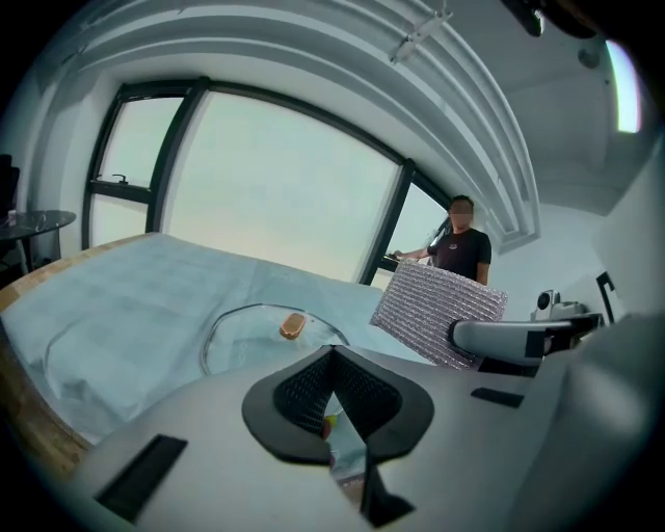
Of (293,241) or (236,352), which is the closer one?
(236,352)

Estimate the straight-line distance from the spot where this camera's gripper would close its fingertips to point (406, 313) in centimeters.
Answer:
8.1

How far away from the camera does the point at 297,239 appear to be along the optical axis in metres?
1.133

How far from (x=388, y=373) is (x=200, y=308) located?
16.01 inches

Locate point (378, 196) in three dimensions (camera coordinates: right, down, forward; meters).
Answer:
(0.373, -0.582, 1.212)

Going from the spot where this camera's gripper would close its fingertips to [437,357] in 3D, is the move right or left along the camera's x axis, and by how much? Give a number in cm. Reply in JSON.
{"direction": "right", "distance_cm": 8.7}

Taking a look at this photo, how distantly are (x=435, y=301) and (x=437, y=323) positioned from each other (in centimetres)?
2.1

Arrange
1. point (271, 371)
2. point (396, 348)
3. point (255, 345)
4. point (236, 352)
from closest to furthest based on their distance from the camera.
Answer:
point (271, 371)
point (236, 352)
point (255, 345)
point (396, 348)

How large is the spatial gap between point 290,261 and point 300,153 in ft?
2.609

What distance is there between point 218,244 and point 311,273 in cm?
74.0

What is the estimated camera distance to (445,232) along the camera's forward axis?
152.3 centimetres

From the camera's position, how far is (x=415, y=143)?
87.6 centimetres

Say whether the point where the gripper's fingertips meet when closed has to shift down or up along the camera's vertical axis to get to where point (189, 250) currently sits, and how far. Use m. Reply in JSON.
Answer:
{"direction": "up", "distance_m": 0.123}

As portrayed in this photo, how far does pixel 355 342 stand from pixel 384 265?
3.516ft

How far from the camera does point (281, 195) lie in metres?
1.007

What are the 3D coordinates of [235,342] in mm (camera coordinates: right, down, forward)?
(-189, 145, 256)

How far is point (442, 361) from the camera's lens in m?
0.112

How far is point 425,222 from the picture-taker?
4.596ft

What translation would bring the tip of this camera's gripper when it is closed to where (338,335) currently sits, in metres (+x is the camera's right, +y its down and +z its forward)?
(0.004, 0.132, 0.294)

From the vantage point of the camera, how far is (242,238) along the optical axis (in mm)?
1014

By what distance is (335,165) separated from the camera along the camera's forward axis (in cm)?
104.3

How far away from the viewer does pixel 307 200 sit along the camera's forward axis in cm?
106.6

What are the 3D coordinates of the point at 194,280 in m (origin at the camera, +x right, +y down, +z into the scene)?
(-0.415, 0.039, 0.379)

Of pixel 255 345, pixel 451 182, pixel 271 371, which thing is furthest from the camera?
pixel 451 182

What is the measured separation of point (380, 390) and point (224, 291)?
0.473 metres

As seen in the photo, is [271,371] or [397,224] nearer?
[271,371]

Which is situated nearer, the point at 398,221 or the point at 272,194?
the point at 272,194
